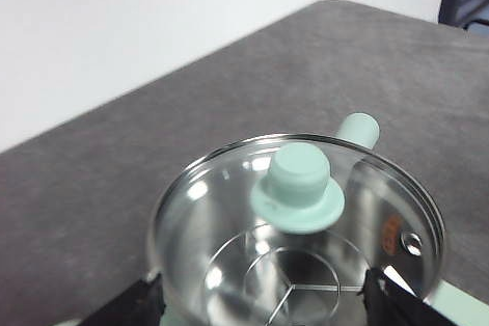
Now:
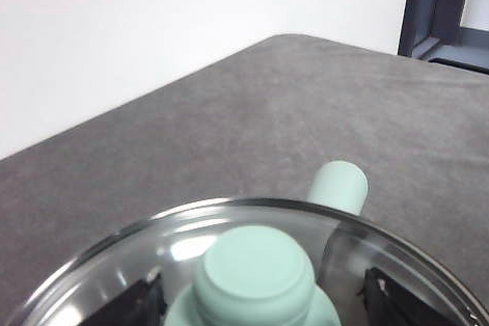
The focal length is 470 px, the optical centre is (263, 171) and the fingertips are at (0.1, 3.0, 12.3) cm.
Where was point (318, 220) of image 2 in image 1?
[343, 151]
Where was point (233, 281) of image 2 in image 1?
[289, 168]
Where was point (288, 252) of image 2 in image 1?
[316, 155]
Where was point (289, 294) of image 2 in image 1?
[316, 173]
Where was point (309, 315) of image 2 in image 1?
[327, 188]
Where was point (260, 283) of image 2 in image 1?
[303, 169]
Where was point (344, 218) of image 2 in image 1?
[357, 149]
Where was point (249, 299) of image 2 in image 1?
[296, 174]
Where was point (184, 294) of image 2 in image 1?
[262, 180]
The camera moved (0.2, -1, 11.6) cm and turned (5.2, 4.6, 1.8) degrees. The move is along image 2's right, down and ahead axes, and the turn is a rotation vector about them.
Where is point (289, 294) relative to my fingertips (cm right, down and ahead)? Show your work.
In image 1: (316, 173)
Lens distortion: small
With the camera's turn undone = (316, 173) rotated by (-5.2, -4.6, -1.8) degrees = (279, 215)
Disparity in y = 215 - 294 = -79 px
Pixels from centre = 215 - 171 = 44 px
Depth = (focal length * move down - pixels from centre * move ahead) / disparity = (470 * (-1) - 44 * 11.6) / (-79) = (-470 - 510.4) / (-79) = -980.4 / (-79) = 12.4 cm
Right of the camera = (x - centre x) * depth / focal length = (289 - 263) * 12.4 / 470 = 0.7 cm
Down from the camera = (y - centre y) * depth / focal length = (294 - 171) * 12.4 / 470 = 3.2 cm
Offset = (right, down, depth) - fingertips = (0.7, 3.2, 12.4) - (0.1, 3.0, 12.3) = (0.6, 0.2, 0.1) cm
Between the fingers? yes
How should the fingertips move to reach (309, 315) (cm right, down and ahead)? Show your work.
In image 1: (327, 188)
Lens distortion: small
With the camera's turn undone = (327, 188) rotated by (-5.2, -4.6, -1.8) degrees = (290, 229)
Disparity in y = 229 - 315 = -86 px
Pixels from centre = 229 - 171 = 58 px
Depth = (focal length * move down - pixels from centre * move ahead) / disparity = (470 * (-1) - 58 * 11.6) / (-86) = (-470 - 672.8) / (-86) = -1142.8 / (-86) = 13.3 cm
Right of the camera = (x - centre x) * depth / focal length = (309 - 263) * 13.3 / 470 = 1.3 cm
Down from the camera = (y - centre y) * depth / focal length = (315 - 171) * 13.3 / 470 = 4.1 cm
Offset = (right, down, depth) - fingertips = (1.3, 4.1, 13.3) - (0.1, 3.0, 12.3) = (1.2, 1.1, 1.0) cm
Between the fingers? maybe
